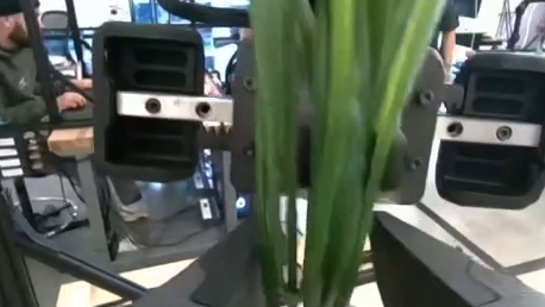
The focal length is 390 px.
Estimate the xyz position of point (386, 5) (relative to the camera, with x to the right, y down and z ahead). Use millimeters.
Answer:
(25, -32, 84)

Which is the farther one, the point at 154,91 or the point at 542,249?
the point at 542,249

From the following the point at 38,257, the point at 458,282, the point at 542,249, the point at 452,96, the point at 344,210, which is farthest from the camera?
the point at 542,249

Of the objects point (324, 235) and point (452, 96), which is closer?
point (324, 235)

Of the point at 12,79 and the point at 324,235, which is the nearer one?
the point at 324,235

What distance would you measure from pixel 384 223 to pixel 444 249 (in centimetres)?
2.0

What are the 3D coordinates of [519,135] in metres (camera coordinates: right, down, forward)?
(0.099, -0.007, 0.149)

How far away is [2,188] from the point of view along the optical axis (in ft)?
1.633

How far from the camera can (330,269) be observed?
0.096 m

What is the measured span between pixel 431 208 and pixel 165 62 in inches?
107.62

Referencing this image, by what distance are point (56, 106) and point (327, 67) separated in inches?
67.36

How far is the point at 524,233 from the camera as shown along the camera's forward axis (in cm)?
230.6

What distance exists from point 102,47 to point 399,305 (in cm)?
13.1

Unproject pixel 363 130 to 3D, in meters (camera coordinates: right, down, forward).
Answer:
(0.021, -0.005, 0.088)

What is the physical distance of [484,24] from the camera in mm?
3687

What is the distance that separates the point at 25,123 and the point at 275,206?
1.733m

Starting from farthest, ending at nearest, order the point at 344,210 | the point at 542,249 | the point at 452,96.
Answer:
the point at 542,249, the point at 452,96, the point at 344,210

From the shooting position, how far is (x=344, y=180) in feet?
0.293

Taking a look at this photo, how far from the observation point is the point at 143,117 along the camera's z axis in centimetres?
15.9

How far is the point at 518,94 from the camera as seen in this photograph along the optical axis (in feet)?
0.491

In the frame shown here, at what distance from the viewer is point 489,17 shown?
3.665 meters

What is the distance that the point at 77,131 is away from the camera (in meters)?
1.528
